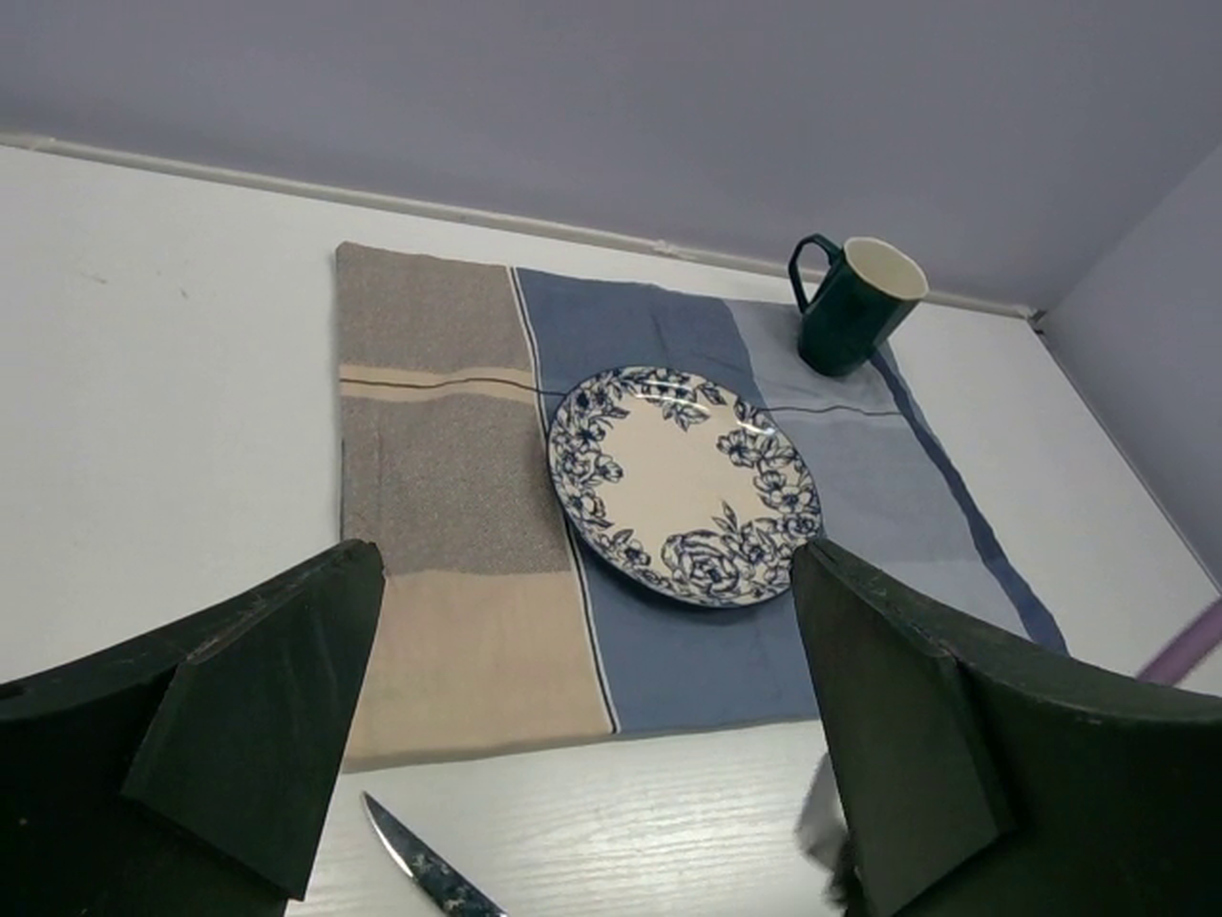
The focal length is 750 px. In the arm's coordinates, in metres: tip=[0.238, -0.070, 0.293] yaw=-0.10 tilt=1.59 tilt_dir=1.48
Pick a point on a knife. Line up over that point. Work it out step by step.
Knife: pixel (440, 879)
Spot straight below the gripper: (418, 869)
Gap right in the picture ≈ 0.011 m
Gap up in the picture ≈ -0.004 m
Picture right, in the arm's axes = (cos(yaw), sin(yaw)) = (cos(-0.10), sin(-0.10)) = (0.995, -0.100)
Picture up, in the arm's axes = (-sin(yaw), cos(yaw)) = (0.100, 0.995)
Move = gap right * picture right + gap up * picture up = 0.011 * (0.995, -0.100) + (-0.004) * (0.100, 0.995) = (0.011, -0.005) m
New position = tip + move = (0.238, -0.070) + (0.011, -0.005) = (0.249, -0.075) m
Distance to move = sqrt(0.011^2 + (-0.005)^2) = 0.012 m
Lined up already (within 0.02 m)? 0.012 < 0.02, so yes
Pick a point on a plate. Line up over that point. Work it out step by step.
Plate: pixel (680, 482)
Spot straight below the gripper: (418, 869)
Gap right in the picture ≈ 0.148 m
Gap up in the picture ≈ 0.270 m
Picture right, in the arm's axes = (cos(yaw), sin(yaw)) = (cos(-0.10), sin(-0.10)) = (0.995, -0.100)
Picture up, in the arm's axes = (-sin(yaw), cos(yaw)) = (0.100, 0.995)
Move = gap right * picture right + gap up * picture up = 0.148 * (0.995, -0.100) + 0.270 * (0.100, 0.995) = (0.174, 0.254) m
New position = tip + move = (0.238, -0.070) + (0.174, 0.254) = (0.412, 0.184) m
Distance to move = sqrt(0.174^2 + 0.254^2) = 0.308 m
Lined up already (within 0.02 m)? 0.308 >= 0.02, so no
